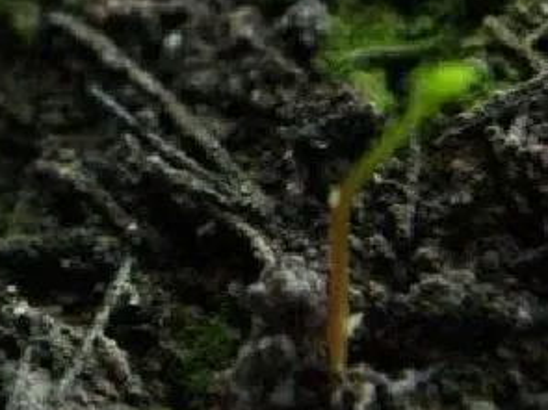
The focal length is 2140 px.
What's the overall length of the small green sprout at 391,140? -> It's about 21 mm long.
